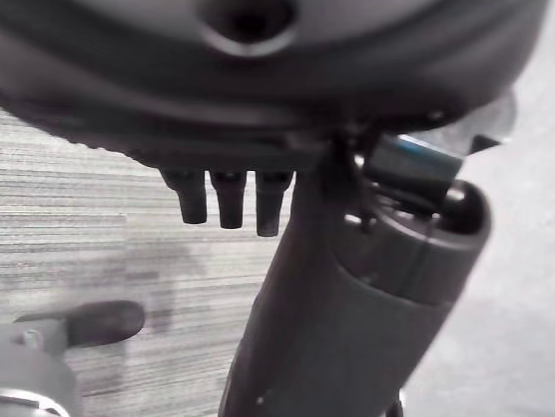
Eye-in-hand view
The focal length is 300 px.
Query: Pixel (379,304): more than 26 mm from the lens or not? (yes/no)
Result: Yes.
Query: Pixel (553,86): more than 320 mm from the lens or not? (yes/no)
Result: Yes.
Query: Pixel (202,386): more than 400 mm from the lens or not? (yes/no)
Result: Yes.
Query: Pixel (192,183): more than 93 mm from the lens or not? (yes/no)
Result: Yes.
Query: Pixel (502,155): more than 750 mm from the lens or not? (yes/no)
Result: No.
